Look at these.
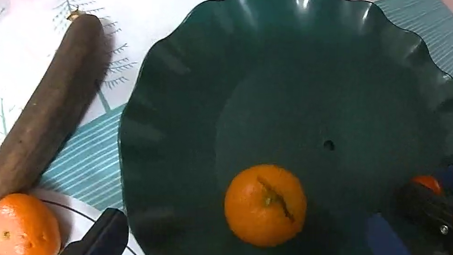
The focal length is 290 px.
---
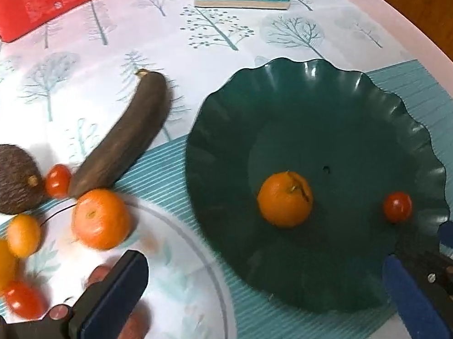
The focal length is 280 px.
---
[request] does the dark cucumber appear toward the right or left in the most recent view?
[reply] Left
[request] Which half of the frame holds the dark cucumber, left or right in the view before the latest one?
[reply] Left
